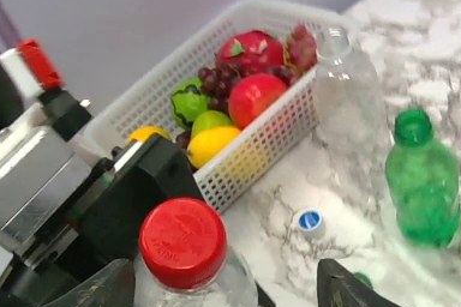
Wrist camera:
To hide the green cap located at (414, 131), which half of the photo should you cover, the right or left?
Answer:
Right.
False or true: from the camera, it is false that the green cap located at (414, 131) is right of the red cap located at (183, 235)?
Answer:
False.
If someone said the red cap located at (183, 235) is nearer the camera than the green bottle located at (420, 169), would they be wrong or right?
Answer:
Right.
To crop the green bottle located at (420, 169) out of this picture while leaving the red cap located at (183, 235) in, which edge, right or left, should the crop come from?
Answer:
Right.
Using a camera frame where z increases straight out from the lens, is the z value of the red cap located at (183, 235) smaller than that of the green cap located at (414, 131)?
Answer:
Yes.
